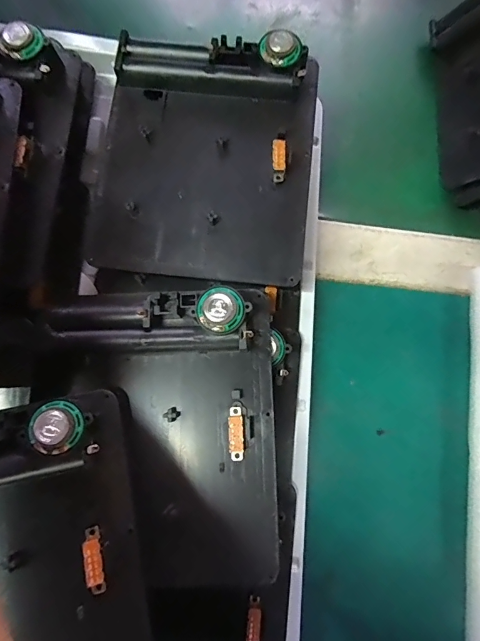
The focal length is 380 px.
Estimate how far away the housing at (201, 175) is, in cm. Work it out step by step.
Opposite edges: (214, 37), (191, 278)
Actual size ≈ 12.5 cm
Apparent size = √((214 − 191)² + (278 − 37)²) = 242 px
Distance from the camera = focal length × actual size / apparent size = 380 × 12.5 / 242 = 19.6 cm
